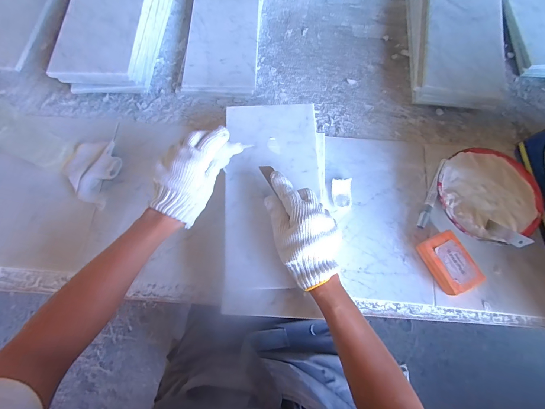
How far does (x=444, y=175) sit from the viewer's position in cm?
46.4

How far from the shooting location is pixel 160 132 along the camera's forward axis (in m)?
0.55

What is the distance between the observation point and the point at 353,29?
64.4 centimetres

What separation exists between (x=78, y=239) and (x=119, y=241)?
0.22 meters

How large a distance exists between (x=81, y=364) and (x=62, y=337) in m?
1.12

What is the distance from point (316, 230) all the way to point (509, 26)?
748 millimetres

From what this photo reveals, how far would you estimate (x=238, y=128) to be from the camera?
460 millimetres

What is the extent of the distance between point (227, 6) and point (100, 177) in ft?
1.57

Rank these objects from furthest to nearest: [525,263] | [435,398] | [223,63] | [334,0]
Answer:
[435,398] > [334,0] > [223,63] > [525,263]

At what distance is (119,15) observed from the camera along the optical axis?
54.0 centimetres

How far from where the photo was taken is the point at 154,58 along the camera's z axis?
60.9 centimetres

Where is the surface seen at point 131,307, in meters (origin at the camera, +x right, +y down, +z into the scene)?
(-0.620, 0.452, 1.192)

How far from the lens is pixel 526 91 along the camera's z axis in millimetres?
598

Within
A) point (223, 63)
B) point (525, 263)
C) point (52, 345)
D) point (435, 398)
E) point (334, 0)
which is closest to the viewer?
point (52, 345)

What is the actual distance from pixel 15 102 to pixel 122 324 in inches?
37.70

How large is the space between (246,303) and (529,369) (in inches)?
56.30

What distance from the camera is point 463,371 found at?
3.613ft

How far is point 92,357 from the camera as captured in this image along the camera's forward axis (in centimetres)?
113.4

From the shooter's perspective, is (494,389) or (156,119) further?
(494,389)

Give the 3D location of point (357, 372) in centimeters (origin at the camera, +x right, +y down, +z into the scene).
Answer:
(9.8, 19.3, 31.2)

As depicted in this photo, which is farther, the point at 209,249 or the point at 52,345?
the point at 209,249

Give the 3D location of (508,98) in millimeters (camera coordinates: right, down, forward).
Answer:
(510, -229, 587)

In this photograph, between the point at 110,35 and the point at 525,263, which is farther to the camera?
the point at 110,35
